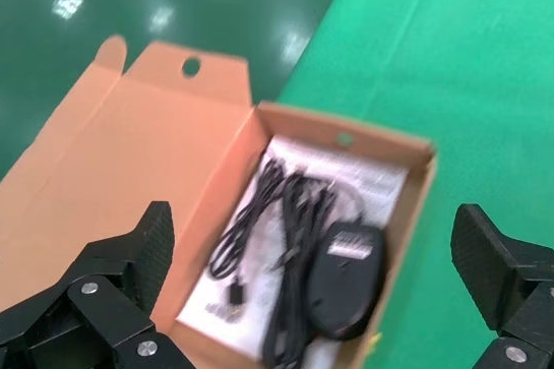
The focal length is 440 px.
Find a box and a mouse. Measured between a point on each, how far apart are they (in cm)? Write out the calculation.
Box: at (414, 160), depth ≈ 40.2 cm
Mouse: at (347, 274), depth ≈ 35.9 cm
Gap across the image ≈ 11.7 cm
Depth gap = 40.2 − 35.9 = 4.3 cm
Distance = √(gap across the image² + depth gap²) = √(11.7² + 4.3²) = 12.5 cm
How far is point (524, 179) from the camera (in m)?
0.395
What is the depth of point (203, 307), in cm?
40.2
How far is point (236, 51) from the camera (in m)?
0.556
